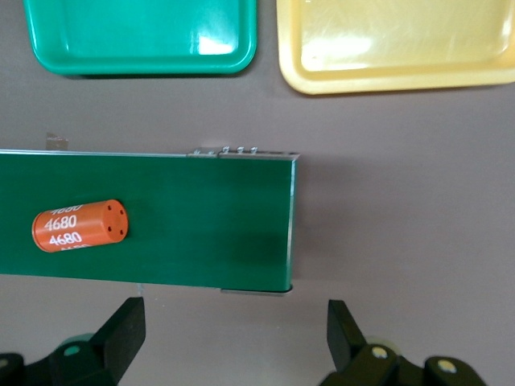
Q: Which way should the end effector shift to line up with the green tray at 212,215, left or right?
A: Left
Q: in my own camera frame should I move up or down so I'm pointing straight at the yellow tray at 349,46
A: Up
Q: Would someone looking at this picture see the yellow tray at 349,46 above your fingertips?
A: Yes
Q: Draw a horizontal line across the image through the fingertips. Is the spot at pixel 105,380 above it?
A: No
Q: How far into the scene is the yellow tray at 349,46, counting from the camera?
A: About 0.340 m
